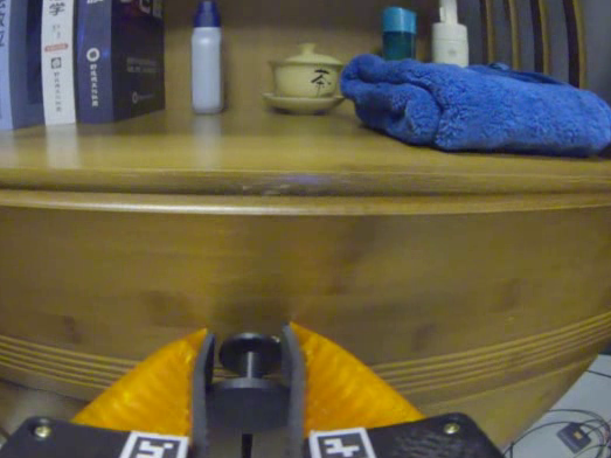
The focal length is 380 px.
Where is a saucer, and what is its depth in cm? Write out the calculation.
Position in the image: (292, 103)
Edge pixels: (267, 103), (336, 104)
Span in the image = sqrt((336 - 267)^2 + (104 - 103)^2) = 69 px
Real span: about 6.9 cm
Distance = focal length * real span / span in the image = 380 * 6.9 / 69 = 38.0 cm
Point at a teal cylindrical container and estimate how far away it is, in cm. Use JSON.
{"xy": [396, 15], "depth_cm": 35.6}
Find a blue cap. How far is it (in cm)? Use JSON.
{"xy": [209, 19], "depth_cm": 35.9}
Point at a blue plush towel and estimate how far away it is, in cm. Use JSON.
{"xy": [494, 109], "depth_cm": 16.7}
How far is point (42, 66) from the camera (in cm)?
30.7
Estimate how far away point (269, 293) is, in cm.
14.5
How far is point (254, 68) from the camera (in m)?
0.463
